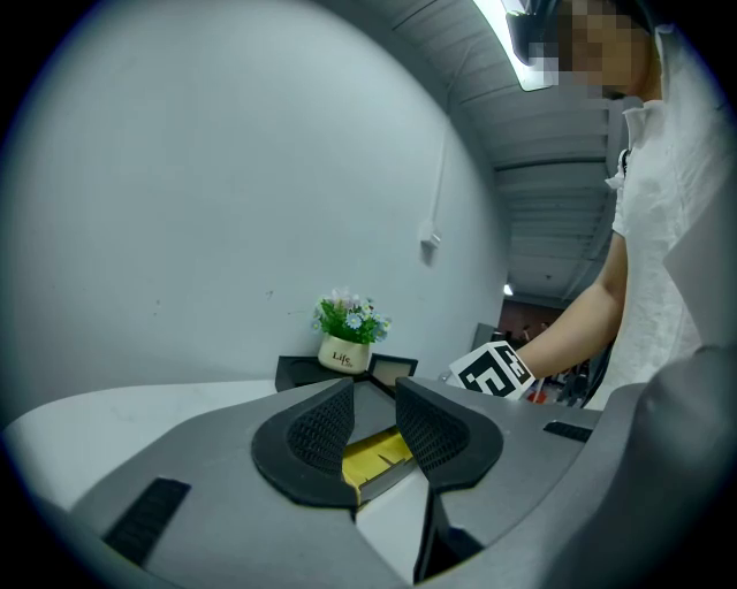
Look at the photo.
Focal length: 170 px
Let me know the depth of the spot at (271,330).
Answer: Approximately 38.0cm.
How far is the spot at (409,337) located from the spot at (270,178)?
Answer: It comes to 72.7cm.
distance camera the spot at (409,337)
Answer: Depth: 73.0cm.
nearer the camera? the spot at (312,214) or the spot at (420,320)
Answer: The nearer one is the spot at (312,214).
Does the spot at (367,338) appear closer to the camera than the spot at (373,222) in this picture? Write 1 for yes and 0 for no.
Answer: 1
Camera-to-spot at (270,178) range?
Answer: Maybe 32.2cm.
Roughly how far is the spot at (367,338) from the spot at (420,320) in the actual scene?
Answer: About 45.3cm.
